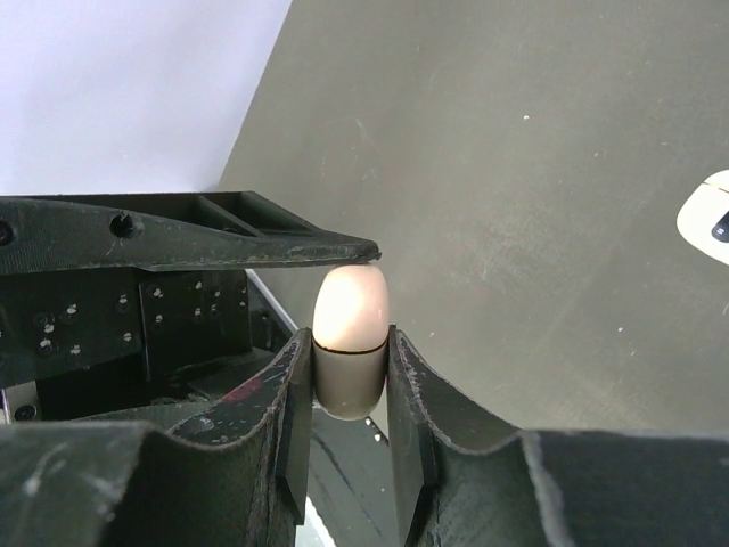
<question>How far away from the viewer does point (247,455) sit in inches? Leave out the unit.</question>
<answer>2.2</answer>
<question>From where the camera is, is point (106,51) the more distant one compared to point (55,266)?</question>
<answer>yes</answer>
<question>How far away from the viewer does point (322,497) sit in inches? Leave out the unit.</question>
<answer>17.0</answer>
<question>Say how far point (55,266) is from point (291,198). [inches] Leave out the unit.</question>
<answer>16.2</answer>
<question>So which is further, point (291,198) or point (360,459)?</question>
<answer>point (291,198)</answer>
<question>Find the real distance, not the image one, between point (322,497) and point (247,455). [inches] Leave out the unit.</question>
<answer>16.7</answer>
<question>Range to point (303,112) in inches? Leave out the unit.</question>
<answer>21.1</answer>
